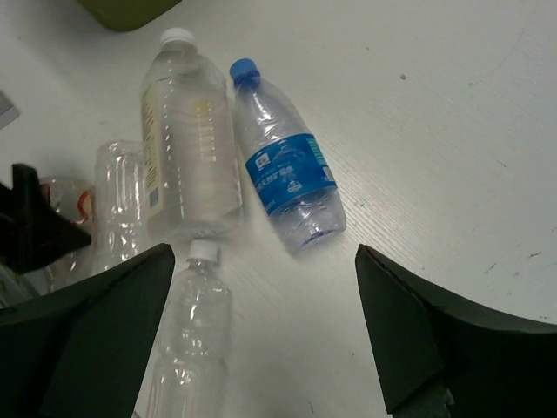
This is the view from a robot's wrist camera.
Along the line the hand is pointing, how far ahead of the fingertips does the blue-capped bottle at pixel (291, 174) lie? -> About 16 centimetres.
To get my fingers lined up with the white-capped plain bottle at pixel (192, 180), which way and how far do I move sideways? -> Left: 8 centimetres.
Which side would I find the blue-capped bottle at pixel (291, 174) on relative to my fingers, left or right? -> Right.
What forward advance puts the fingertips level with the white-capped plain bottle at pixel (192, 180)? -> About 14 centimetres.
